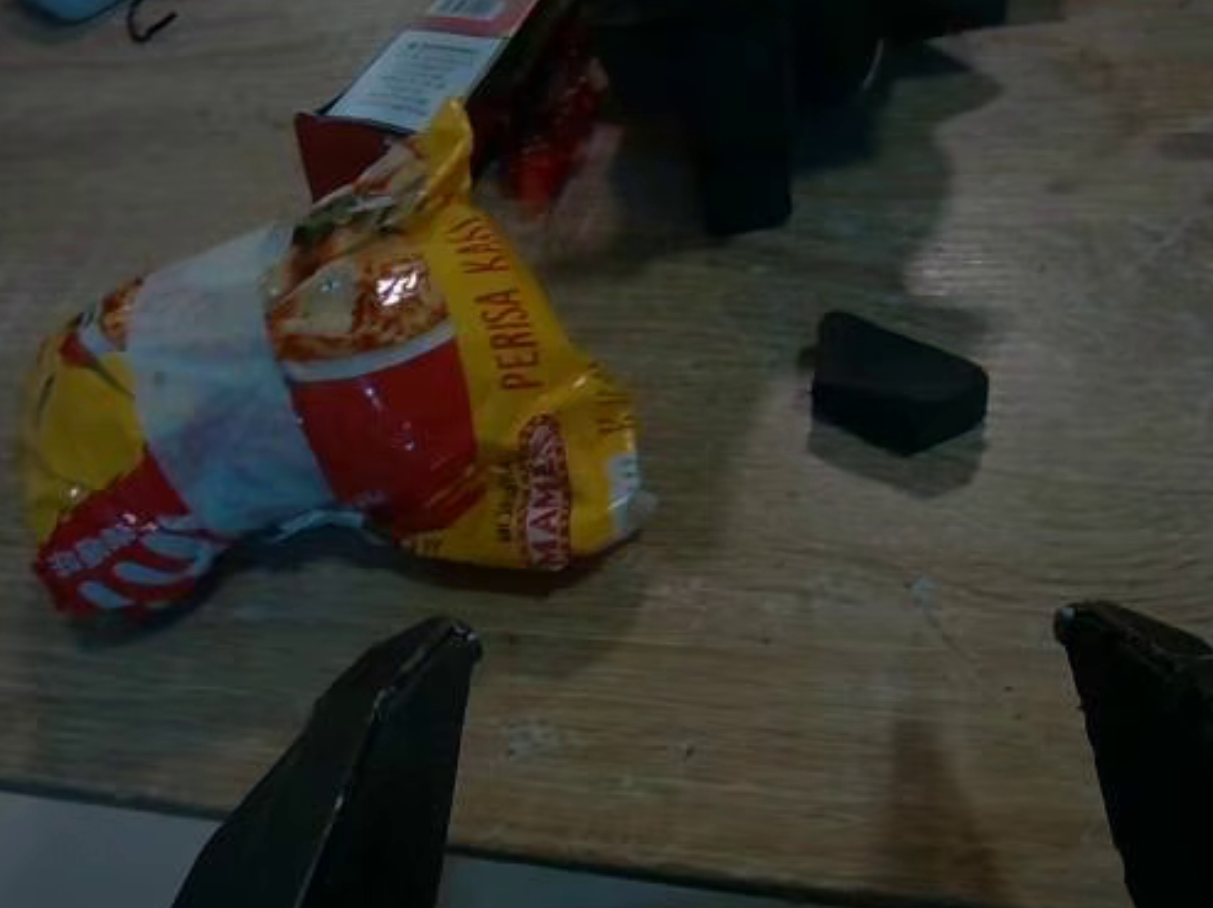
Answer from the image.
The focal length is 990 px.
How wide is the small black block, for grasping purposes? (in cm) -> 2.0
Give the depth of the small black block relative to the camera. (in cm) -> 17.3
